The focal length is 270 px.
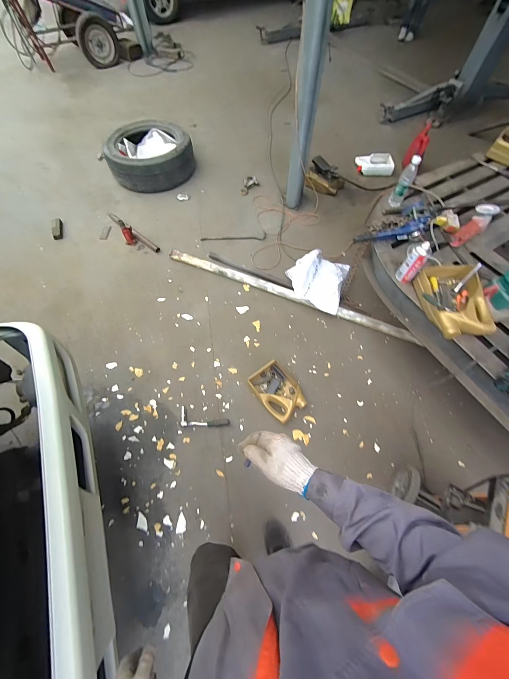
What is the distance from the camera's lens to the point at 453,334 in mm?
987

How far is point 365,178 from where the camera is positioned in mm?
2386

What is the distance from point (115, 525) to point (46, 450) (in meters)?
0.654

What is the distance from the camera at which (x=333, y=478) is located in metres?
0.427

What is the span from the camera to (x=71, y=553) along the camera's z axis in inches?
25.14

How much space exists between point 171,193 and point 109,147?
602 millimetres

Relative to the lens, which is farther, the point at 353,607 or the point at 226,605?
the point at 226,605

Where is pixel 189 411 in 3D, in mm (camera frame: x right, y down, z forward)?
(-341, 375, 1409)

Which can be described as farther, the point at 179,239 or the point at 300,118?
the point at 179,239

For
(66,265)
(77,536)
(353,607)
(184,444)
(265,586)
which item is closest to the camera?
(353,607)

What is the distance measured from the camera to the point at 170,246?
6.449 feet

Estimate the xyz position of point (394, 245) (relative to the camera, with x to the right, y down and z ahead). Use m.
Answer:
(0.653, -0.442, 1.258)

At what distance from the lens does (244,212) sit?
2.163 meters

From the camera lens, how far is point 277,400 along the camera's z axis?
135.8 centimetres

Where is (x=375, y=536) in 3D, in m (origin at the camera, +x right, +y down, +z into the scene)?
(0.169, 0.274, 0.374)

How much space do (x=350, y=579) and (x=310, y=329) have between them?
135.9 centimetres

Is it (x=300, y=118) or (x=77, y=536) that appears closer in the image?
(x=77, y=536)

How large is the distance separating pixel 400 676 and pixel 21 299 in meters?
2.250

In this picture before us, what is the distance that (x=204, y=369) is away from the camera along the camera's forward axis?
1521 millimetres

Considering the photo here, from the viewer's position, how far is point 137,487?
1.237 metres

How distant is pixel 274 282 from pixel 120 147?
1.843 metres

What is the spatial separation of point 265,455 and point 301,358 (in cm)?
113.9

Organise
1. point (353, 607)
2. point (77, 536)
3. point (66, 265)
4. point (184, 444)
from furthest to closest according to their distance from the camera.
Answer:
1. point (66, 265)
2. point (184, 444)
3. point (77, 536)
4. point (353, 607)
